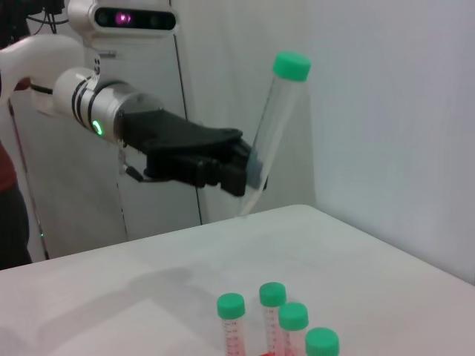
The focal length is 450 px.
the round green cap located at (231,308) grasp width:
2.0 cm
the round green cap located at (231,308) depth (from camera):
32.7 cm
